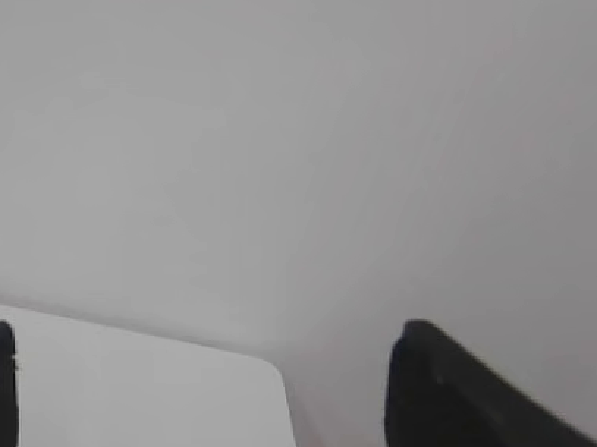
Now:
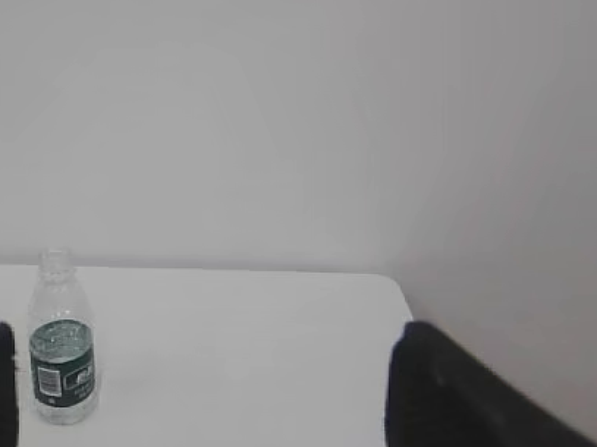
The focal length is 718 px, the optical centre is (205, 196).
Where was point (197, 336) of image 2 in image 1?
[55, 409]
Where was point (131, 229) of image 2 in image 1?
[6, 263]
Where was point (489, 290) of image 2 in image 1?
[369, 398]
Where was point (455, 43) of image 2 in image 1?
[400, 150]
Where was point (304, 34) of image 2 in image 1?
[247, 102]
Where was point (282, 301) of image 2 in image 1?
[158, 377]
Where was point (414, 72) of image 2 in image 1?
[351, 169]
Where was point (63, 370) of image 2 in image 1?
out of view
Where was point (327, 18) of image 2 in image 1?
[276, 92]
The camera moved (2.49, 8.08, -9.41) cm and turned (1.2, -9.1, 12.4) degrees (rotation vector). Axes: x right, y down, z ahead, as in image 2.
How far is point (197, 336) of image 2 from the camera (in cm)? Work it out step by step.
Same point in image 1: (55, 409)
Lens distortion: small
With the camera's turn undone = (55, 409) rotated by (-1.2, 9.1, -12.4) degrees = (220, 437)
Parallax in y = 437 - 336 = 101 px
Pixels from centre = 437 - 196 = 241 px
Depth = (focal length · move down - pixels from centre · move ahead) / parallax = (718 · 8.08 - 241 · (-9.41)) / 101 = (5801.44 - (-2267.81)) / 101 = 8069.25 / 101 = 79.9 cm
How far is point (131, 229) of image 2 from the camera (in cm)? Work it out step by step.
Same point in image 1: (6, 263)
Lens distortion: small
With the camera's turn undone = (6, 263) rotated by (-1.2, 9.1, -12.4) degrees = (143, 304)
Parallax in y = 304 - 229 = 75 px
Pixels from centre = 304 - 196 = 108 px
Depth = (focal length · move down - pixels from centre · move ahead) / parallax = (718 · 8.08 - 108 · (-9.41)) / 75 = (5801.44 - (-1016.28)) / 75 = 6817.72 / 75 = 90.9 cm
